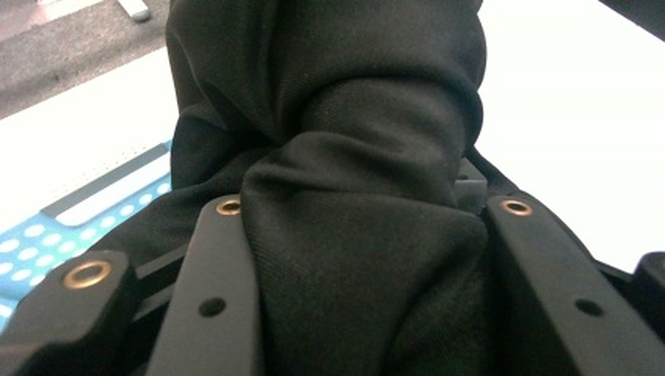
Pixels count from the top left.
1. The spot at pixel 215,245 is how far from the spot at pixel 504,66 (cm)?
About 44.6cm.
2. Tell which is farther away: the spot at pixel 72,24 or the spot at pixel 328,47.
The spot at pixel 72,24 is deeper.
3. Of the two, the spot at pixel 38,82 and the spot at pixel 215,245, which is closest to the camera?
I'd say the spot at pixel 215,245.
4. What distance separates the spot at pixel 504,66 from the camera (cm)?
It's 41.3cm away.
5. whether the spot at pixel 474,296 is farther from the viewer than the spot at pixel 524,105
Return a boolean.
False
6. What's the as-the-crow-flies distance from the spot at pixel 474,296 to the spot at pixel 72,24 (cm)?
roughly 173.4cm
